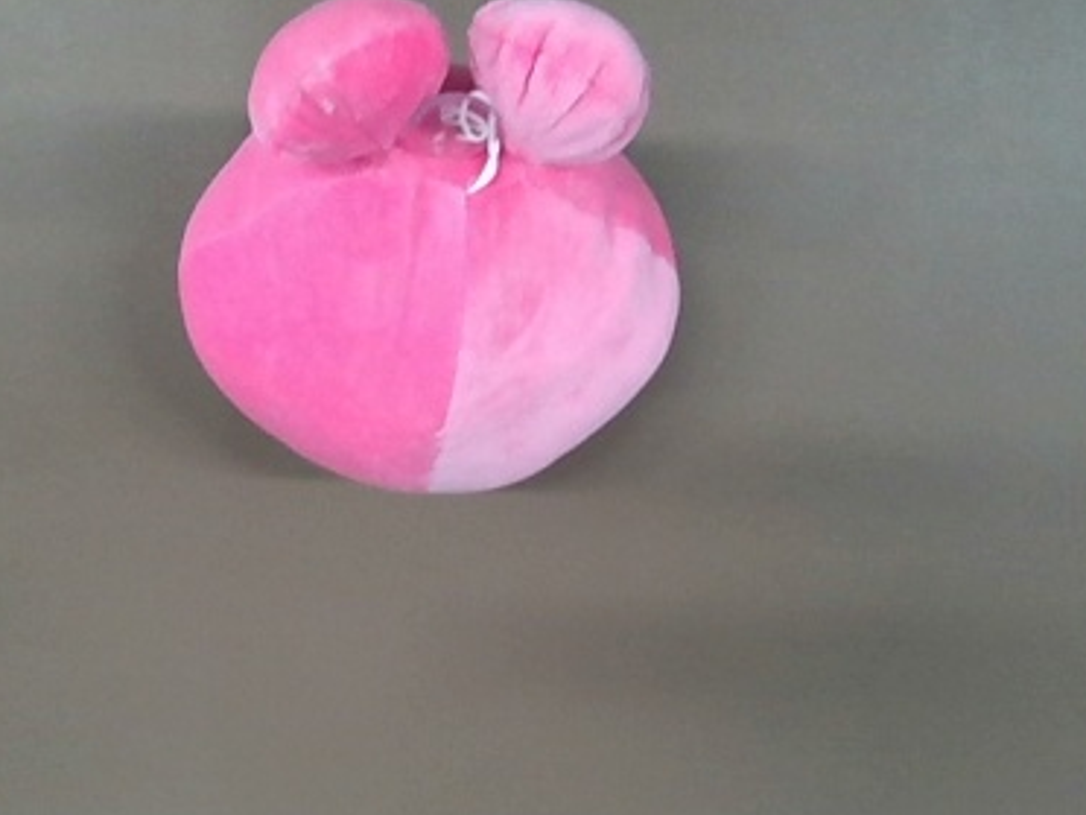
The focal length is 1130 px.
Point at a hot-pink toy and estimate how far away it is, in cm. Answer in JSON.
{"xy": [430, 290], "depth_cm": 35.2}
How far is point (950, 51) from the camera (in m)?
0.47
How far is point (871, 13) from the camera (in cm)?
46.7
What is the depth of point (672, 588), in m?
0.53
